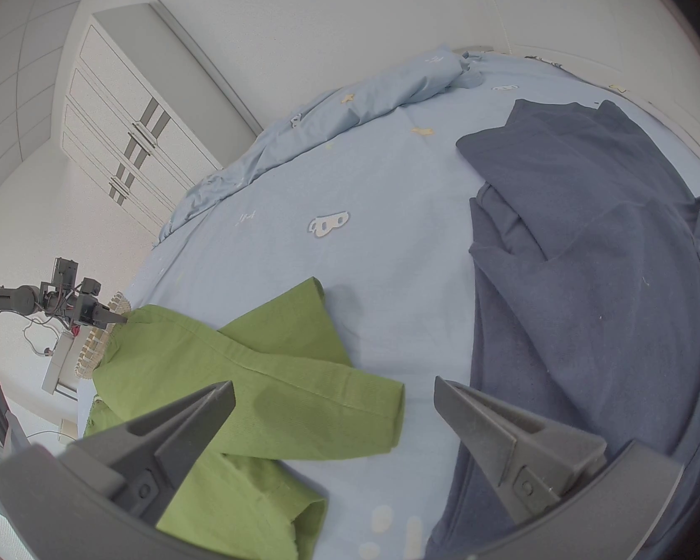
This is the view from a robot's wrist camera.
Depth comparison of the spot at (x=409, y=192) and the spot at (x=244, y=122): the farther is the spot at (x=244, y=122).
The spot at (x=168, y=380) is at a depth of 16.0 centimetres.
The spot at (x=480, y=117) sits 23.0 centimetres from the camera.
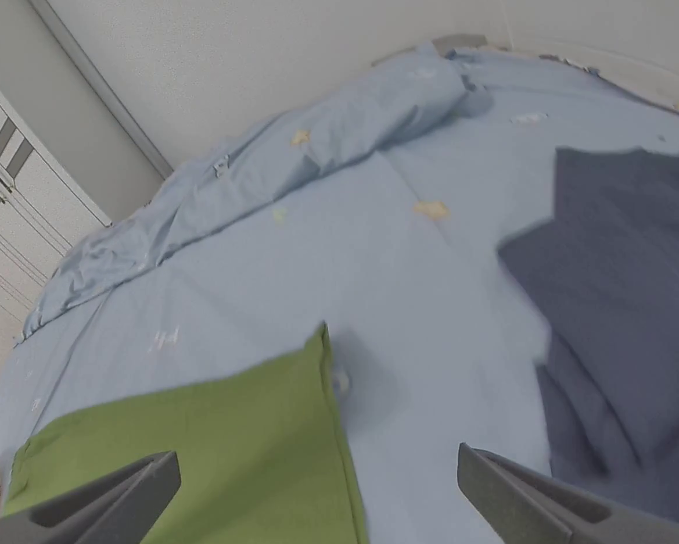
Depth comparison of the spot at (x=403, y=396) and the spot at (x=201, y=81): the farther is the spot at (x=201, y=81).
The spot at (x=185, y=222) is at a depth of 49.8 centimetres.
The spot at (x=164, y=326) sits 34.1 centimetres from the camera.
